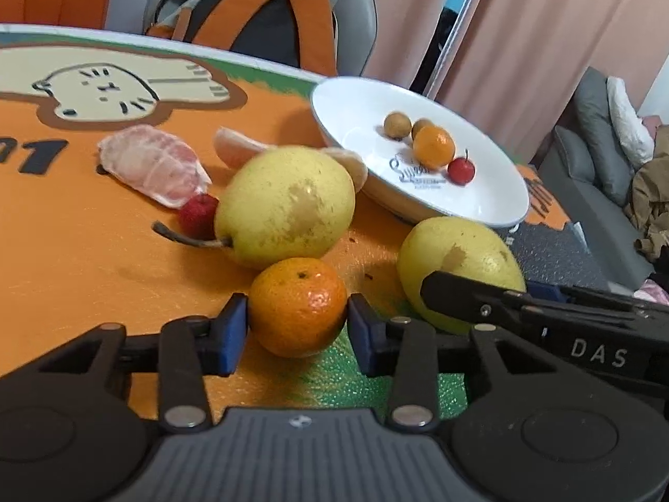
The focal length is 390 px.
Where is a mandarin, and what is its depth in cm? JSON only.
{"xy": [298, 314], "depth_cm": 13.2}
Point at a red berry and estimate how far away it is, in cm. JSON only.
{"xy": [197, 215], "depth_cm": 19.9}
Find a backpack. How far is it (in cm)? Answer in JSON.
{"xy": [261, 14], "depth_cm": 63.6}
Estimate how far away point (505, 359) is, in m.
0.08
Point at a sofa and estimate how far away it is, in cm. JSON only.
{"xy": [605, 155], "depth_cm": 145.3}
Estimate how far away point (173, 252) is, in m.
0.20
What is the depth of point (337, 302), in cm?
13.8
